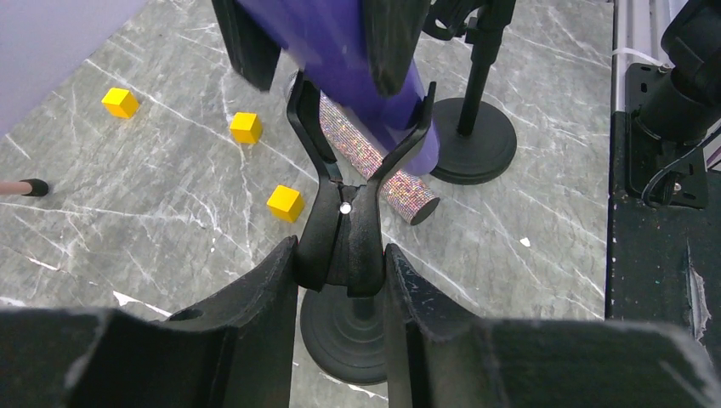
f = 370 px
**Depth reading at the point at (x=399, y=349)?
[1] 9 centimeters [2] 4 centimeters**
[1]

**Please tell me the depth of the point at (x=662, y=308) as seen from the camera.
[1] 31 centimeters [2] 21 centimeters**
[1]

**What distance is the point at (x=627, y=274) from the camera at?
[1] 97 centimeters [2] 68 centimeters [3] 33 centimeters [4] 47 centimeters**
[3]

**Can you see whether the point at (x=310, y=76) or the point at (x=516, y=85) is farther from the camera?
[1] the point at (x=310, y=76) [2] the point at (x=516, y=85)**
[2]

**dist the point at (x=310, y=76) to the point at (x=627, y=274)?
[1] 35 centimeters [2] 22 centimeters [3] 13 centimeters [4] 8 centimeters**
[1]

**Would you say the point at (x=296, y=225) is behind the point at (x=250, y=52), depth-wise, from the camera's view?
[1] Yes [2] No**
[1]

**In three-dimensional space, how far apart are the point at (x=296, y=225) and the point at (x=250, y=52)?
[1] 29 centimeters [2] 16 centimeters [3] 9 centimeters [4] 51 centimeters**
[1]

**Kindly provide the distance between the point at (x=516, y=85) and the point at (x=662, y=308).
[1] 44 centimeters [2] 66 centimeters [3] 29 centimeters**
[3]

